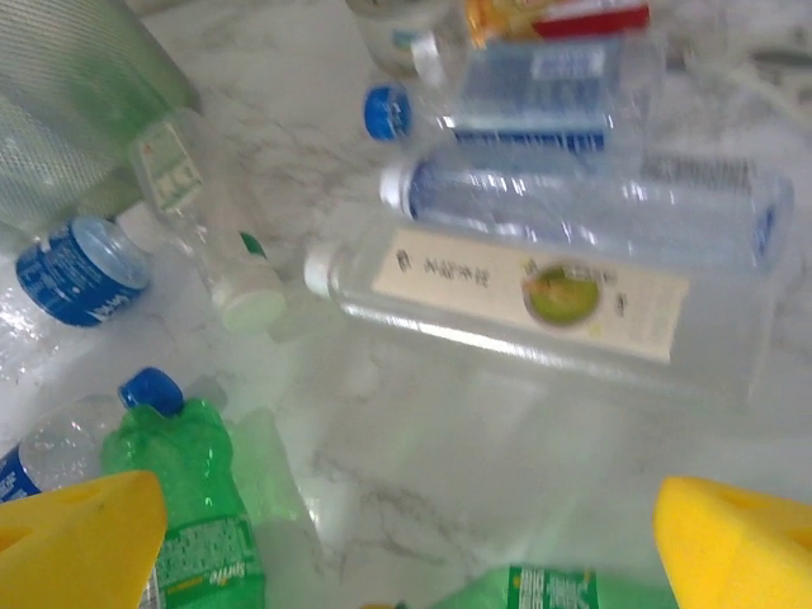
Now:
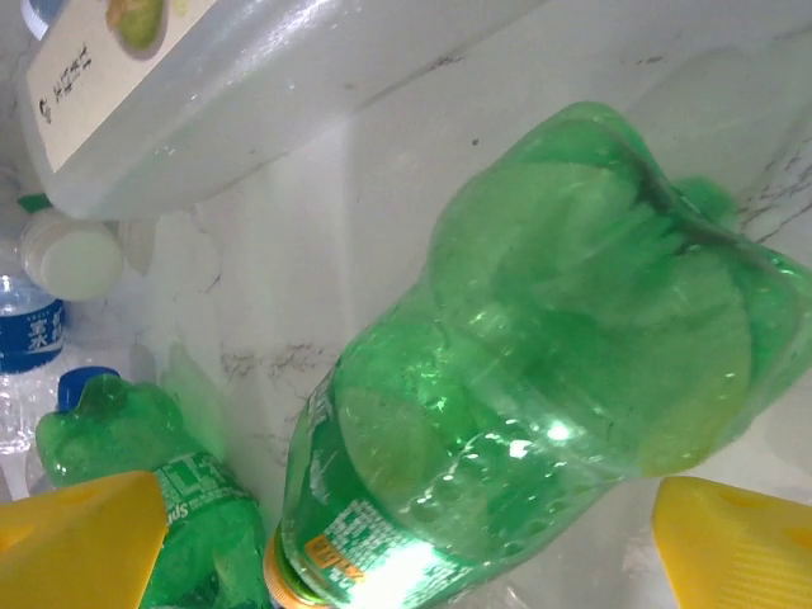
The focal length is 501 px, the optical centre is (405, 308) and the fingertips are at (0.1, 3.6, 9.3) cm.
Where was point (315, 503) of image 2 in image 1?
out of view
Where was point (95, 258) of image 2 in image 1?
[267, 314]
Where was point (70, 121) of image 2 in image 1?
[426, 286]
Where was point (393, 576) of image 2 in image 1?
out of view
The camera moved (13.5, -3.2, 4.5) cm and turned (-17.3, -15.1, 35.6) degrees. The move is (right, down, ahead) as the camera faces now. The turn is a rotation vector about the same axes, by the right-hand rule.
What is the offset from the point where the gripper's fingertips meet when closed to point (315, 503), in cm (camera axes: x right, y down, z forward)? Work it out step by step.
Match in image 1: out of view, so can't triangulate
Estimated depth ≈ 10.0 cm
Right of the camera = (x - centre x) · depth / focal length = (315 - 405) · 10.0 / 501 = -1.8 cm
Down from the camera = (y - centre y) · depth / focal length = (503 - 308) · 10.0 / 501 = 3.9 cm
From the fingertips = (right, down, depth) - fingertips = (-1.8, 3.9, 10.0) - (0.1, 3.6, 9.3) = (-1.9, 0.3, 0.7) cm
Would closing now pinch that exact spot? yes
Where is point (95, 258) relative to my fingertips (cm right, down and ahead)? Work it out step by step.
Match in image 1: (267, 314)
Lens distortion: small
With the camera's turn undone = (267, 314) rotated by (17.3, 15.1, -35.6) degrees = (377, 210)
Shift in x = 377 - 95 = 282 px
Pixels from centre = 377 - 405 = -28 px
Depth = (focal length · move right - pixels from centre · move ahead) / shift = (501 · 13.5 - (-28) · 4.5) / 282 = (6763.5 - (-126)) / 282 = 6889.5 / 282 = 24.4 cm
Right of the camera ≈ -15.3 cm
Down from the camera ≈ -2.5 cm
From the fingertips = (right, down, depth) - fingertips = (-15.3, -2.5, 24.4) - (0.1, 3.6, 9.3) = (-15.4, -6.1, 15.1) cm
Would closing now pinch that exact spot? no
